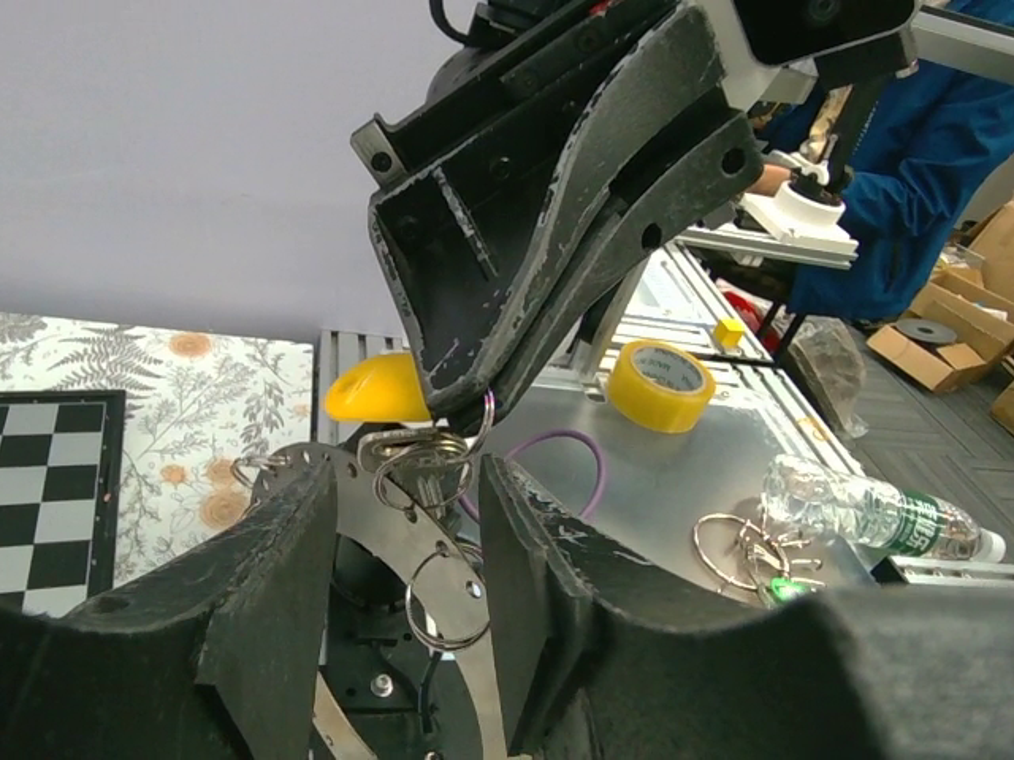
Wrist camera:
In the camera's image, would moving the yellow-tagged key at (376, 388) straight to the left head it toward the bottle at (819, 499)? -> No
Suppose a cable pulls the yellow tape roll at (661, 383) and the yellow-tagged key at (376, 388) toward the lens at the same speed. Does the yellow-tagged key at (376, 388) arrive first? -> Yes
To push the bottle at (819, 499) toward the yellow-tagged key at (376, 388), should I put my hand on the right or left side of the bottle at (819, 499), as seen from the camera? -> Right
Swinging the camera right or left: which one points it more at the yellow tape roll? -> Right
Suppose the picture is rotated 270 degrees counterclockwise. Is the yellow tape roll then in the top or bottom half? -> Bottom
